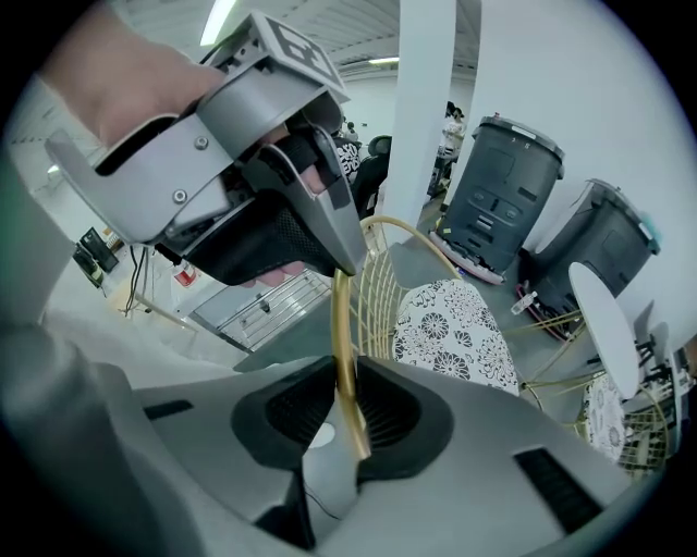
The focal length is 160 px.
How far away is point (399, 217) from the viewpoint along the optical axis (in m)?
1.164

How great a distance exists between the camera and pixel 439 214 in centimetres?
167.4

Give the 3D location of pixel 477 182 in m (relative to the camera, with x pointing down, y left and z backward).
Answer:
(-0.574, -0.808, -0.776)

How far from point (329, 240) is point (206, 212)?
0.080 m

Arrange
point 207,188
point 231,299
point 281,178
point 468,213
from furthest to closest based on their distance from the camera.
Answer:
point 468,213, point 231,299, point 281,178, point 207,188

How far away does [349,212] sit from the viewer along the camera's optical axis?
11.9 cm

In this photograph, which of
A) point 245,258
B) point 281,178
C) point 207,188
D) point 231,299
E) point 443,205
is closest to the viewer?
point 207,188

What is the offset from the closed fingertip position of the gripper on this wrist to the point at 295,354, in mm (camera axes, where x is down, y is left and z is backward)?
(343, 248, -646)

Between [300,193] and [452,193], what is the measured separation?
6.658 ft

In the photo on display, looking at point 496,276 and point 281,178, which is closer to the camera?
point 281,178

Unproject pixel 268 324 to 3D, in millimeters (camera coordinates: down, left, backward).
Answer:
(314, 493, -953)

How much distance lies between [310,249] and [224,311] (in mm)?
622

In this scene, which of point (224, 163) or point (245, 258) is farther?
point (245, 258)

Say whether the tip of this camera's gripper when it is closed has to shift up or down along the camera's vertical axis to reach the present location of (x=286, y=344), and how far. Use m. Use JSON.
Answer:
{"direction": "down", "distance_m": 0.309}

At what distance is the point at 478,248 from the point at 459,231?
0.613 ft

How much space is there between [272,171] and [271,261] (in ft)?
0.220

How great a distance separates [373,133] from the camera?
3.789 m

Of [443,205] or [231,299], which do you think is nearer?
[231,299]

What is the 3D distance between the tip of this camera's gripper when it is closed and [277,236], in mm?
97

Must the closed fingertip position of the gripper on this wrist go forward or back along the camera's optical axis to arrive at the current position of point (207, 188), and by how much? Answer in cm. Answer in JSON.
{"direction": "back", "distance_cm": 4.2}

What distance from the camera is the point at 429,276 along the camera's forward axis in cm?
108.7

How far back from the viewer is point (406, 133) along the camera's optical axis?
2.470 ft

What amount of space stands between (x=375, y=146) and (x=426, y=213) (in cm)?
106.4

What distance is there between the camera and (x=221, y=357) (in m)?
0.973

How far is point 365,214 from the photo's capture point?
1469mm

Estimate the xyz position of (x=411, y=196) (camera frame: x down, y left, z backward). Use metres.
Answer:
(-0.528, -0.430, -0.999)

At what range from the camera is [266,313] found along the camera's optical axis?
99.3 centimetres
